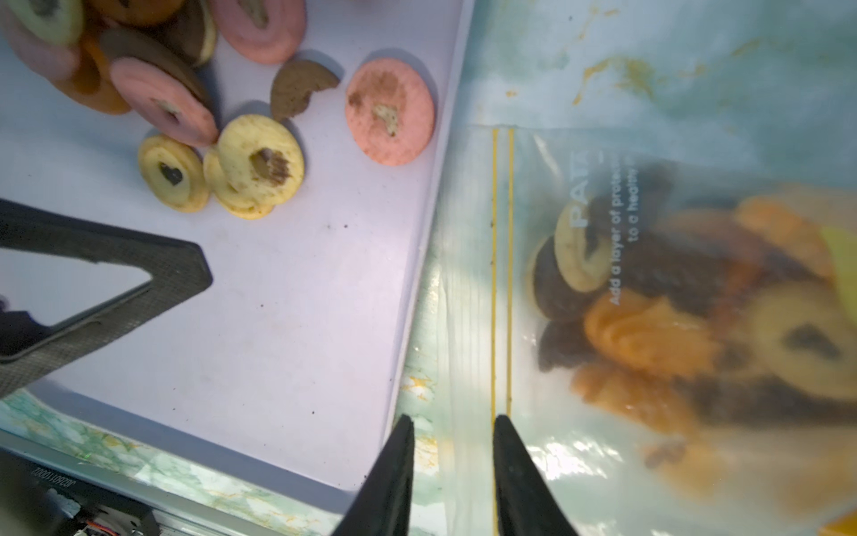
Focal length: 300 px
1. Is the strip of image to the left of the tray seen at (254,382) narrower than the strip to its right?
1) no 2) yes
2
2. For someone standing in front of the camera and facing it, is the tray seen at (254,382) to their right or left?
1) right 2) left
1
